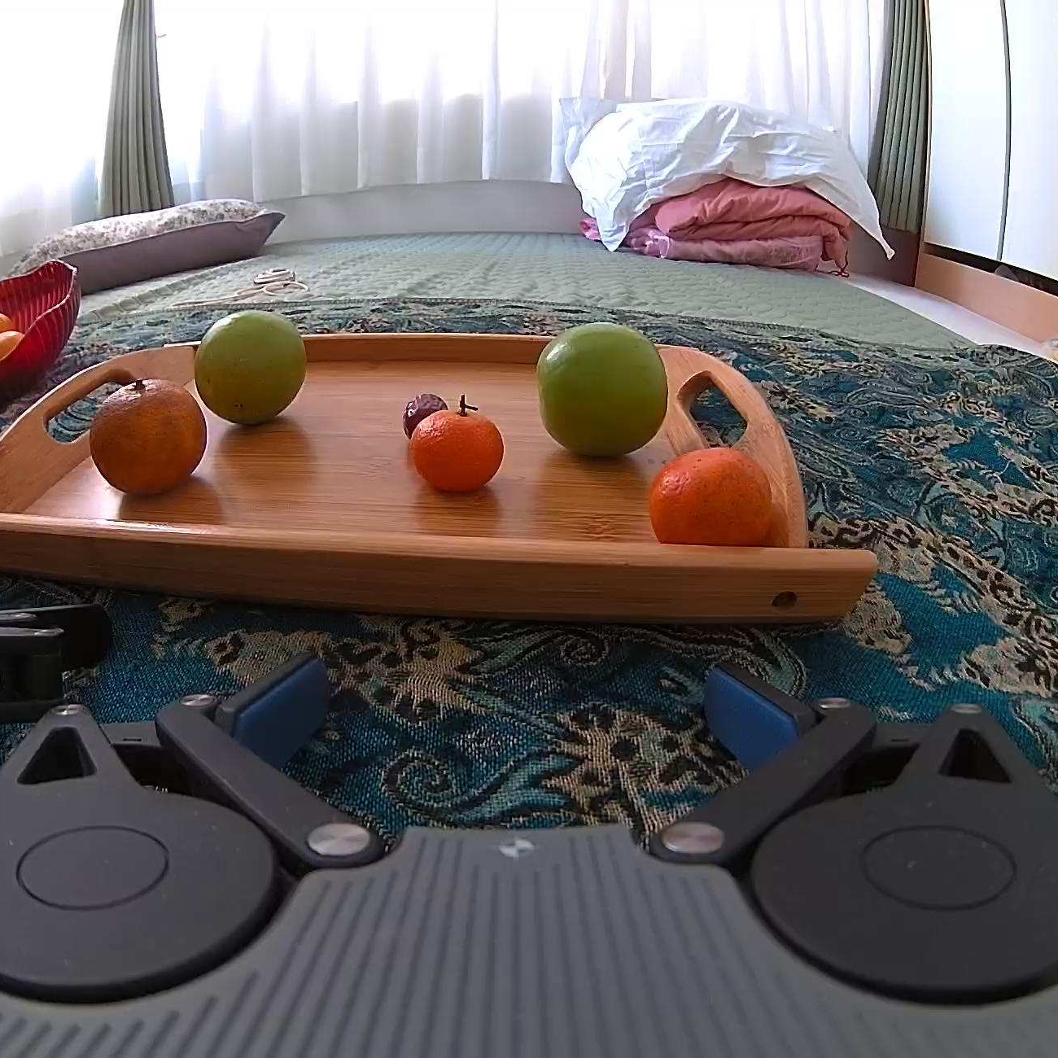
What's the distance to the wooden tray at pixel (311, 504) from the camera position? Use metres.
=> Somewhere near 0.226 m.
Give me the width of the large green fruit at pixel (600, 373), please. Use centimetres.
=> Just about 5.3 cm.
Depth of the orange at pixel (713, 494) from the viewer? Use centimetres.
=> It's roughly 18.4 cm from the lens.
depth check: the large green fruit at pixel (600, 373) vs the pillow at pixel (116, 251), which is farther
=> The farther one is the pillow.
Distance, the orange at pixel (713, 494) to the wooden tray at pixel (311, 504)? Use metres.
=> They're about 0.147 m apart.
